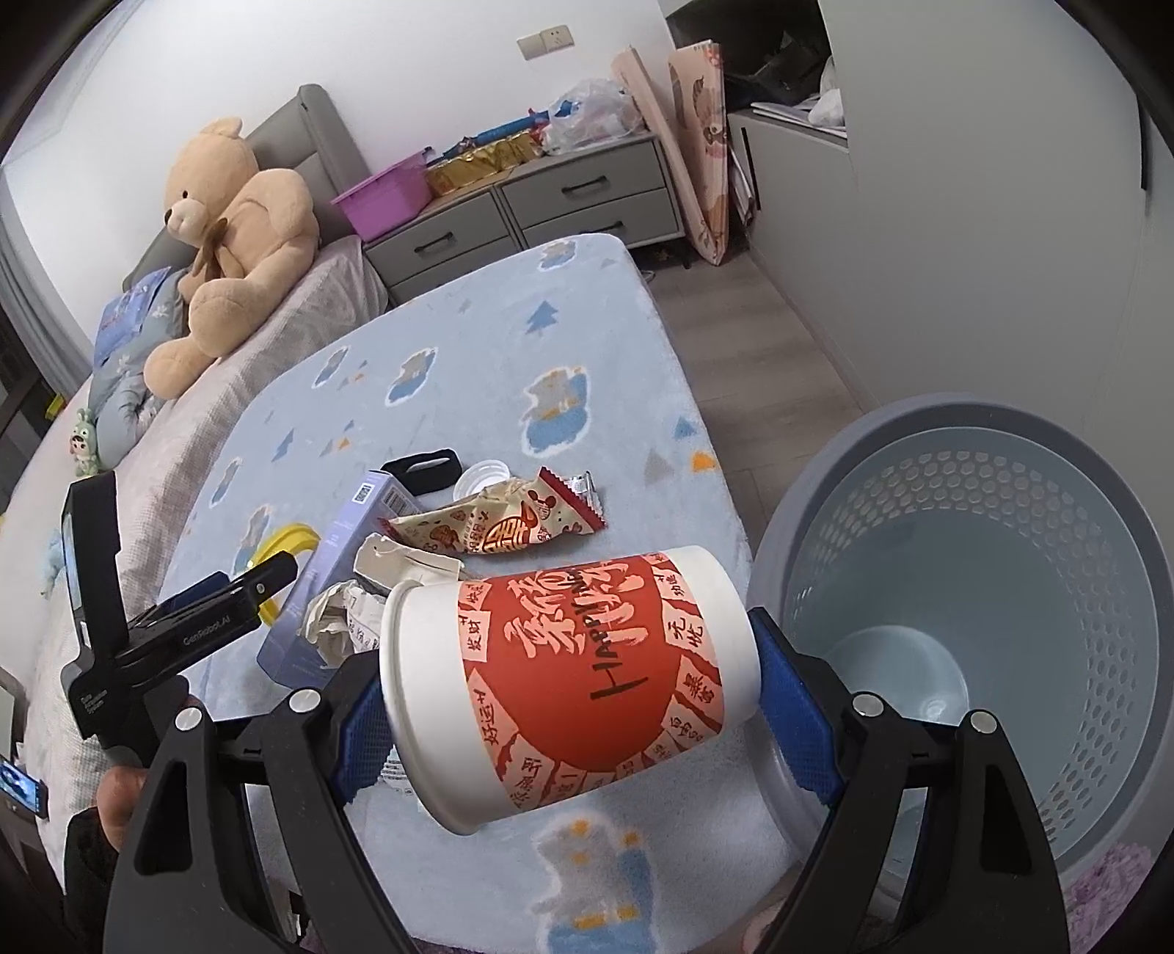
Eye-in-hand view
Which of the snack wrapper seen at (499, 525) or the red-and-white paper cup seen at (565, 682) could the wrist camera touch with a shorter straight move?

The red-and-white paper cup.

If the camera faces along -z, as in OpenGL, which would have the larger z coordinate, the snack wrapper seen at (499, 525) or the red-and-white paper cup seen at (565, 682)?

The red-and-white paper cup.

